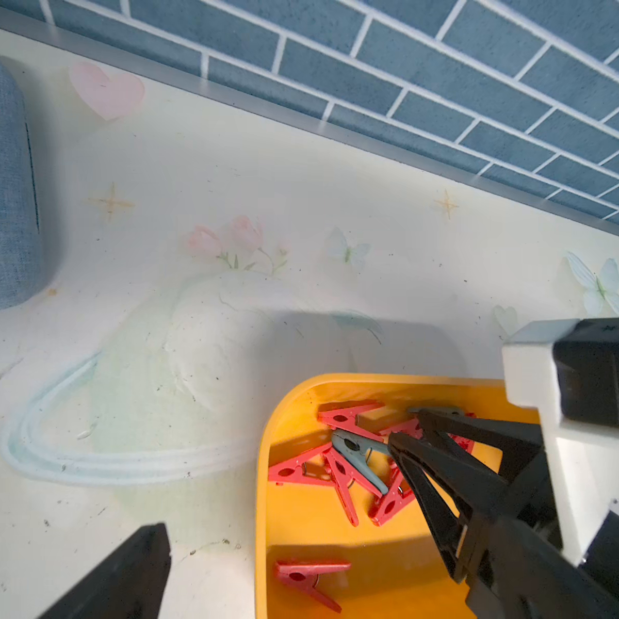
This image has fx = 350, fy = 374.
In a straight line, how far is the teal clothespin at pixel <352, 445> from the fingertips? Use millimetres. About 169 millimeters straight-line.
How far is the red clothespin at pixel <297, 574> from the end effector fingertips? Use millimetres. 184 millimeters in a straight line.
